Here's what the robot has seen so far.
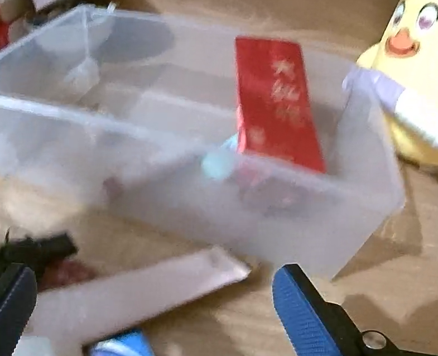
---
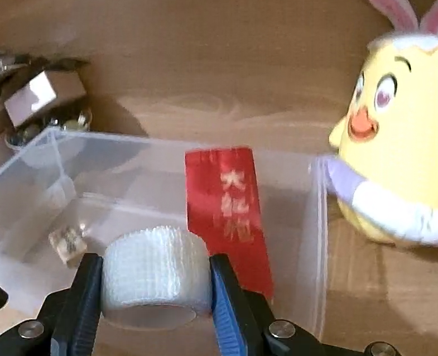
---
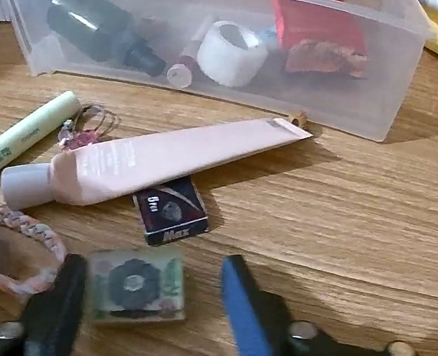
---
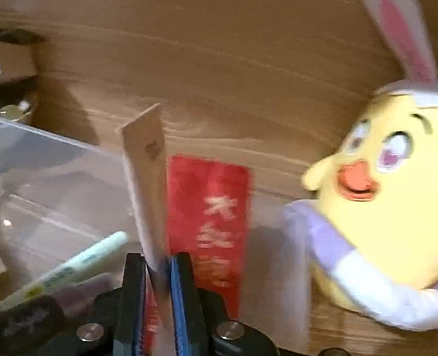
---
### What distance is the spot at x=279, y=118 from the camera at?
roughly 32.4 centimetres

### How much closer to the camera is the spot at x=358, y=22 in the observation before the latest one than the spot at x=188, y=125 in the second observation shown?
27.1 centimetres

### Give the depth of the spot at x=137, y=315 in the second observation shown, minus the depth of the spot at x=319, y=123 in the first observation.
-19.7 centimetres

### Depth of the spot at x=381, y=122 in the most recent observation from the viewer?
roughly 22.3 centimetres

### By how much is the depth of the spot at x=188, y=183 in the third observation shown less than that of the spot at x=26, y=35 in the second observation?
21.1 centimetres

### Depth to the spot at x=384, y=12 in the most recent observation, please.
roughly 23.5 centimetres

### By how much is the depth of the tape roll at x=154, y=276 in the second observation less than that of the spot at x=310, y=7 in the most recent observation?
16.9 centimetres

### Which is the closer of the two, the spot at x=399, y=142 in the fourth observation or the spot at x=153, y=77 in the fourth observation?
the spot at x=399, y=142 in the fourth observation

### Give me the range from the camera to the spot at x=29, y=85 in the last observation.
roughly 31.0 centimetres

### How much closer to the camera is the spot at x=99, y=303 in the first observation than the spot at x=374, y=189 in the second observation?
7.7 centimetres

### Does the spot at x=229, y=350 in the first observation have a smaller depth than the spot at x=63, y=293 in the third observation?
nope

